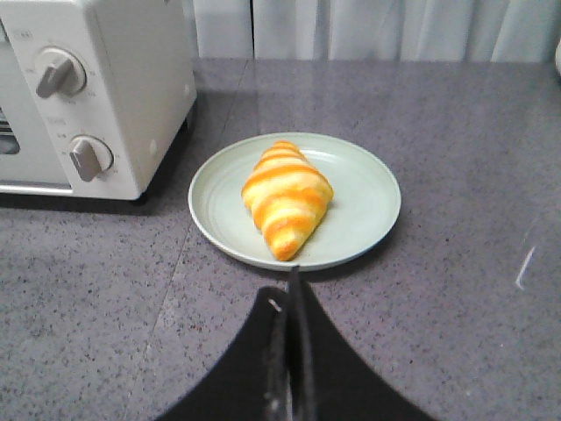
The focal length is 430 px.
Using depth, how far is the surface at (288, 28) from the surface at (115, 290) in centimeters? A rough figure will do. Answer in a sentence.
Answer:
The distance from the surface at (288, 28) to the surface at (115, 290) is 50 cm.
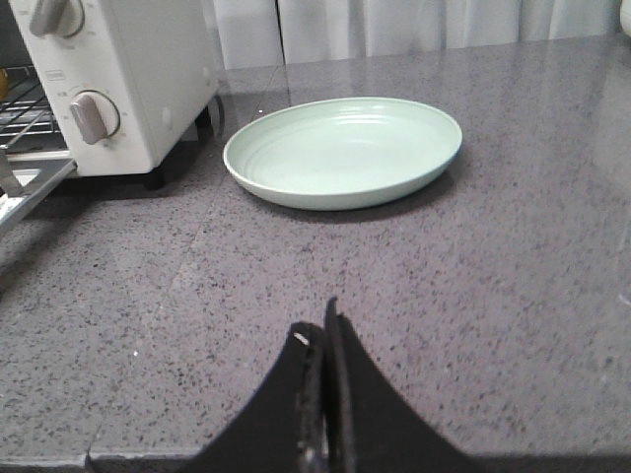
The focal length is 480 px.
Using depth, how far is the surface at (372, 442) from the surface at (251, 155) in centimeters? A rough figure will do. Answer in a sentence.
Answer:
The distance from the surface at (372, 442) to the surface at (251, 155) is 38 cm.
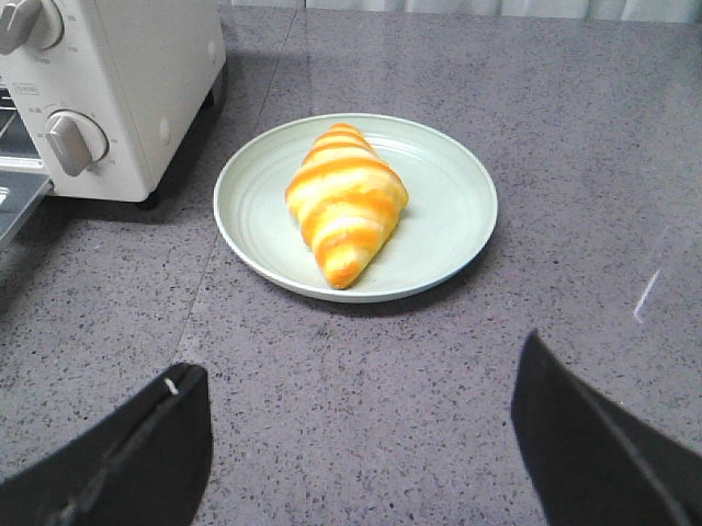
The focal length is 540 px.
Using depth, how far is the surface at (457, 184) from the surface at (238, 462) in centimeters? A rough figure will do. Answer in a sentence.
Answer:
The distance from the surface at (457, 184) to the surface at (238, 462) is 25 cm.
